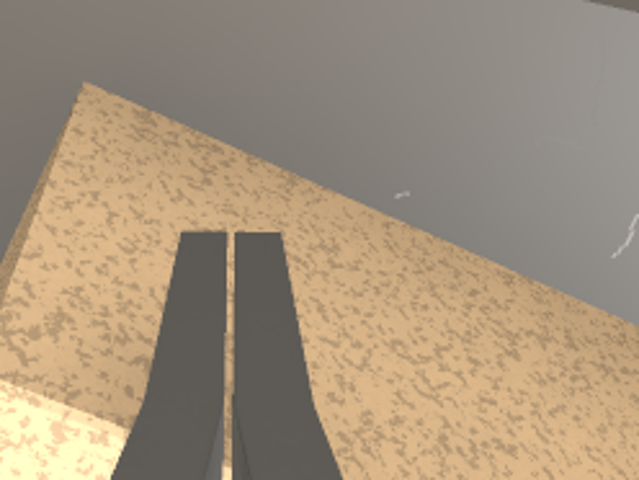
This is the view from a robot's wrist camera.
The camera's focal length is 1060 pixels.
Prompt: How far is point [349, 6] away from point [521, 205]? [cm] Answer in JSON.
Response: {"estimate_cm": 4.5}

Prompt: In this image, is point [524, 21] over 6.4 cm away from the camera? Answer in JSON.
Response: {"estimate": true}

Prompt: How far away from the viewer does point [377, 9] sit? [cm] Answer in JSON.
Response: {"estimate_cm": 15.6}

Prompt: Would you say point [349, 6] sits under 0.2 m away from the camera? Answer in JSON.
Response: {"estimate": true}

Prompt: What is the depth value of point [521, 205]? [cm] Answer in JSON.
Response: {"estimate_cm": 17.6}

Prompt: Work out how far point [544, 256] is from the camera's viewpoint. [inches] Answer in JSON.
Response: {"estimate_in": 7.2}

